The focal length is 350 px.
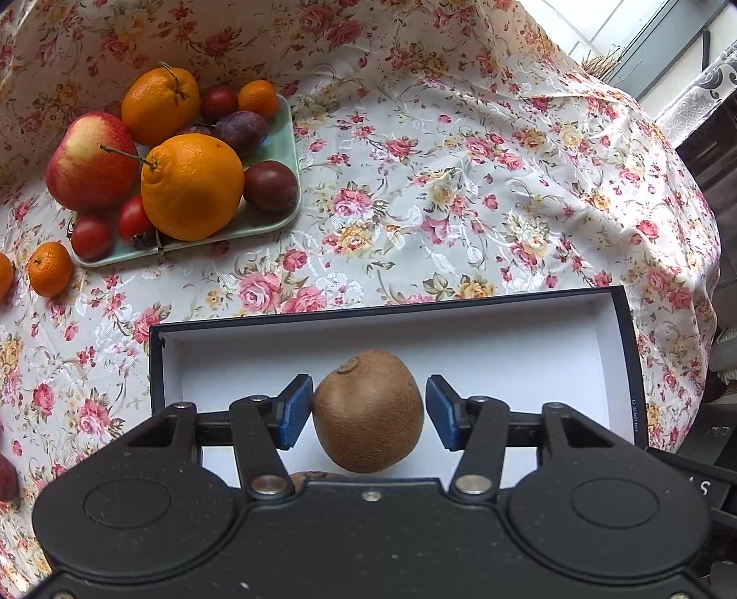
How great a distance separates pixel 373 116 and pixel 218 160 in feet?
0.542

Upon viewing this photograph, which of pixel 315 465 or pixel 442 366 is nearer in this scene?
pixel 315 465

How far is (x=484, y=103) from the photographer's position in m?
0.293

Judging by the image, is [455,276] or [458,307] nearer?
[458,307]

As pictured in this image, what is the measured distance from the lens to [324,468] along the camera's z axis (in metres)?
0.187

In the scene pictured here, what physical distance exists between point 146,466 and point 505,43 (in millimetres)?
478

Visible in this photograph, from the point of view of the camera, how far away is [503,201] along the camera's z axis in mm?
271

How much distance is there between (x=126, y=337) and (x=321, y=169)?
188 millimetres

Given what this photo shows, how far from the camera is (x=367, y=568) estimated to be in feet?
0.130

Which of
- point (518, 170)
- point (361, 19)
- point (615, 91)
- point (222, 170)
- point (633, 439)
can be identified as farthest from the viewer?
point (615, 91)

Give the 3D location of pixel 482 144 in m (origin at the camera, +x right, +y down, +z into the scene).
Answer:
(0.108, -0.148, 0.294)

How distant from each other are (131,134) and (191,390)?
0.190 meters

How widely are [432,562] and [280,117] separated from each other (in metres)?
0.299

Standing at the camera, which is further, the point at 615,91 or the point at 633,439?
the point at 615,91

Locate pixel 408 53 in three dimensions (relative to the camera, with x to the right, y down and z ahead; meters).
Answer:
(0.038, -0.244, 0.280)

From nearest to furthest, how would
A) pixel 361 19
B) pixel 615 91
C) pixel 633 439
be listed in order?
pixel 633 439 < pixel 361 19 < pixel 615 91

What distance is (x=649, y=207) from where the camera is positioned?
27.0 centimetres

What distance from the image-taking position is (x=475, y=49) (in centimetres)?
28.5

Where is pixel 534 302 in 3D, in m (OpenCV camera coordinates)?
(0.111, 0.002, 0.214)

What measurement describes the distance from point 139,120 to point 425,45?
271mm

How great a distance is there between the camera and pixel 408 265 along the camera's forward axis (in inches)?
9.32

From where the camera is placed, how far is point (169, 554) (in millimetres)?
37

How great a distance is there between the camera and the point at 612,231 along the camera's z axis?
0.845 feet
